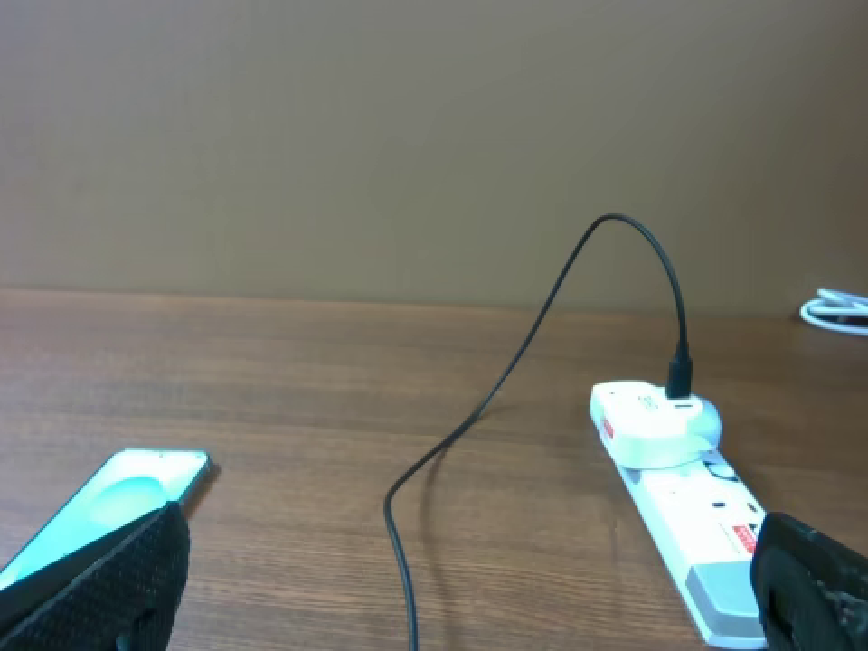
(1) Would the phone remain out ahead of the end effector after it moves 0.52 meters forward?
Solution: No.
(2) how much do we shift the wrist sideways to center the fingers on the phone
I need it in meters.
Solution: left by 0.209
